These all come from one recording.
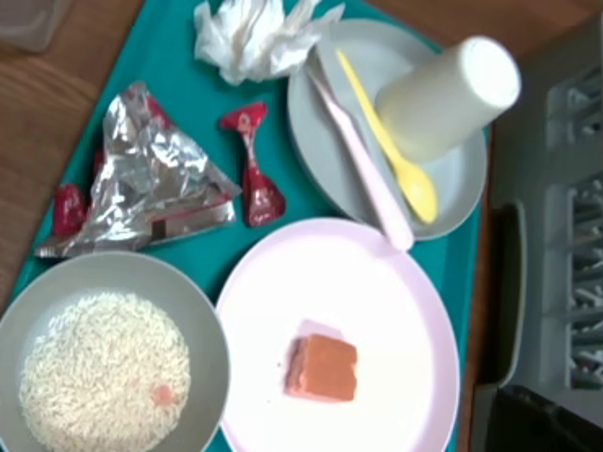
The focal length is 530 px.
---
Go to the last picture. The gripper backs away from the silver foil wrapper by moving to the right.
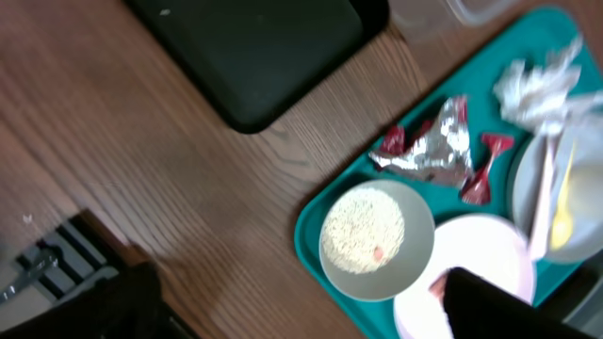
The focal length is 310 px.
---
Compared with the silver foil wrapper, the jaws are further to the left in the image.
